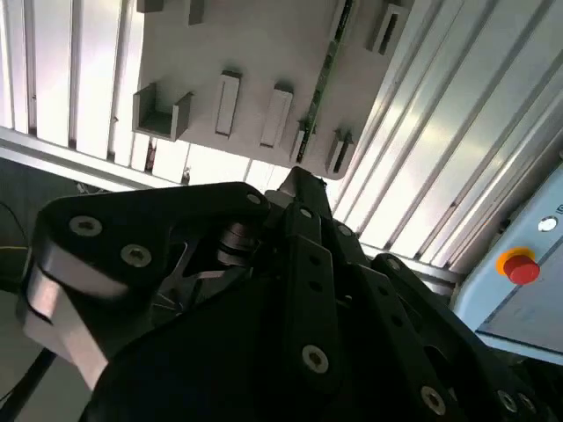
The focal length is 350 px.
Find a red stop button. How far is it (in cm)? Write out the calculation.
Location: (521, 268)
Opposite edges: (509, 258), (532, 281)
Apparent size = √((532 − 509)² + (281 − 258)²) = 33 px
Physical size ≈ 3.0 cm
Depth = focal length × physical size / apparent size = 350 × 3.0 / 33 = 31.8 cm
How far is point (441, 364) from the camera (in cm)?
9.6
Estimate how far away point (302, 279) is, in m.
0.083
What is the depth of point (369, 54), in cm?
29.0
